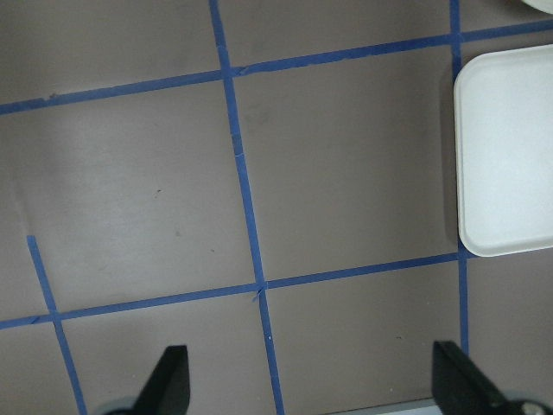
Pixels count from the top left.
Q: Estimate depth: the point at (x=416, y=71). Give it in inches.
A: approximately 16.5 in
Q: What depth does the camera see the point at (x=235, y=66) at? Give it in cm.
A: approximately 41.3 cm
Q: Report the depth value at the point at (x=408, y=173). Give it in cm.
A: approximately 44.5 cm
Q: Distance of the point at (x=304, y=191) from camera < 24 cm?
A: nope
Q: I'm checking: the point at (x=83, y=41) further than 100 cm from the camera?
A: nope
